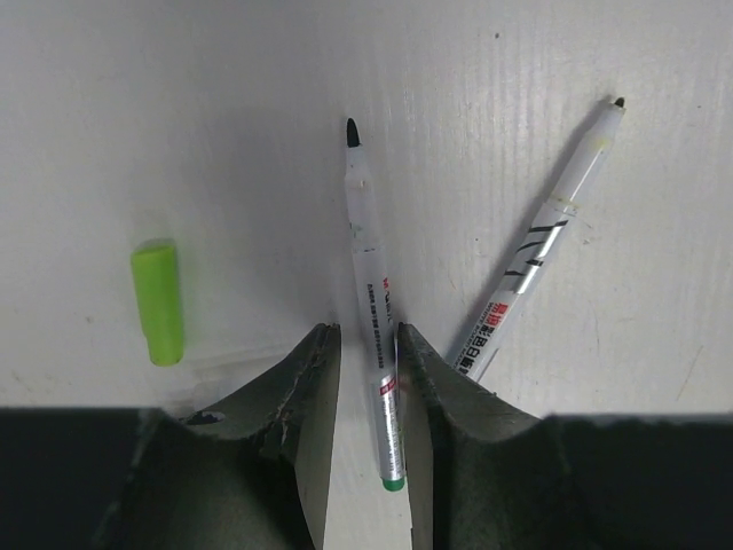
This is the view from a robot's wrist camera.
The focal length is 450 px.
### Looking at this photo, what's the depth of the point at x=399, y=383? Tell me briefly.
In camera coordinates, the point at x=399, y=383 has a depth of 14.2 cm.

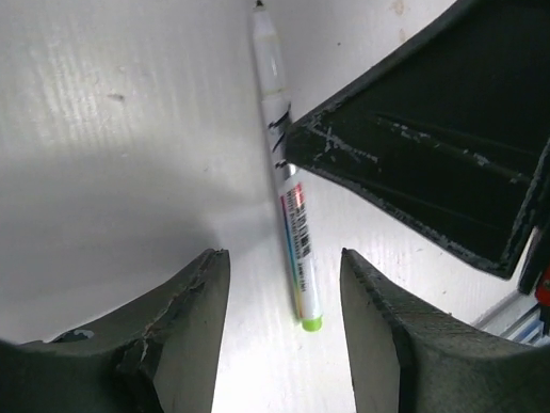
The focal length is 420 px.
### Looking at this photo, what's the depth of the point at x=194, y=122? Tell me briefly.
In camera coordinates, the point at x=194, y=122 has a depth of 13.6 cm.

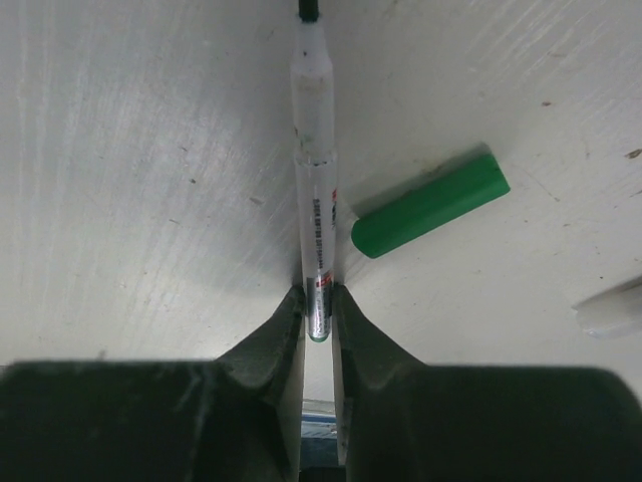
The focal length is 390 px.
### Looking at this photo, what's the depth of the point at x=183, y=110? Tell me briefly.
In camera coordinates, the point at x=183, y=110 has a depth of 8.3 cm.

